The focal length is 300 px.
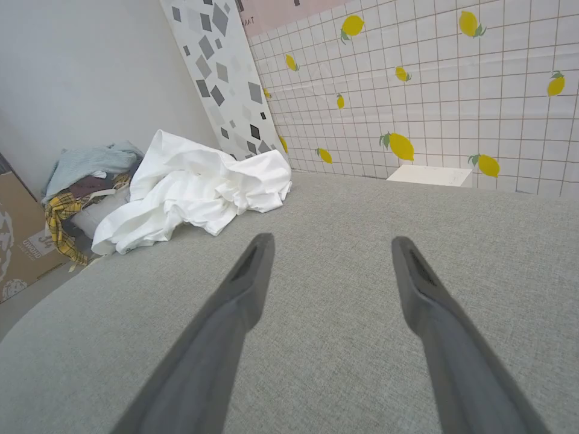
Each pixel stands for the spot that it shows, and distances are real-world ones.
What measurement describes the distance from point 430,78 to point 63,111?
65.21 inches

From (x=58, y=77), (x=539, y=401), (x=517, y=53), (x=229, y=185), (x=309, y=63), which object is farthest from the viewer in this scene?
(x=58, y=77)

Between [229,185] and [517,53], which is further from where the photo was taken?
[517,53]

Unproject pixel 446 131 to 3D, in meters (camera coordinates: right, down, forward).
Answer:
(0.433, -0.238, 0.774)

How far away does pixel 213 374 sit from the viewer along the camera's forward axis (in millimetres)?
65

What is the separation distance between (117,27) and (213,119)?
62.1 cm

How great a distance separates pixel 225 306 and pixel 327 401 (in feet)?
0.454

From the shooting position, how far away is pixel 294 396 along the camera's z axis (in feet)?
0.615

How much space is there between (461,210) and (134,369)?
341 millimetres

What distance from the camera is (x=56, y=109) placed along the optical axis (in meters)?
1.494

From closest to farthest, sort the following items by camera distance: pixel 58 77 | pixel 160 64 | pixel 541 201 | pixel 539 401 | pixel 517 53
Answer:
pixel 539 401 → pixel 541 201 → pixel 517 53 → pixel 58 77 → pixel 160 64

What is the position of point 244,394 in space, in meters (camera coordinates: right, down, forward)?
(-0.030, 0.119, 0.202)

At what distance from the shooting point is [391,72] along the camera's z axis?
79.8 cm

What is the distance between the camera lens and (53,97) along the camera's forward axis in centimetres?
146.9

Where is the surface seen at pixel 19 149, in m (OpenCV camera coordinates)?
(-1.249, -0.312, 1.459)

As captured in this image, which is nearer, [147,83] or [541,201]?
[541,201]

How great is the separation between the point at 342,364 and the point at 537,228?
0.699ft

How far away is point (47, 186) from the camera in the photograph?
59.64 inches

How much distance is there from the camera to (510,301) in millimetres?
187

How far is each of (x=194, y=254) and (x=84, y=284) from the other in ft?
0.606

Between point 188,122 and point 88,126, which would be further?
point 188,122

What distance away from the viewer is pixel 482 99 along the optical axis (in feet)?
2.199

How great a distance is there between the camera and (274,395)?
193 mm
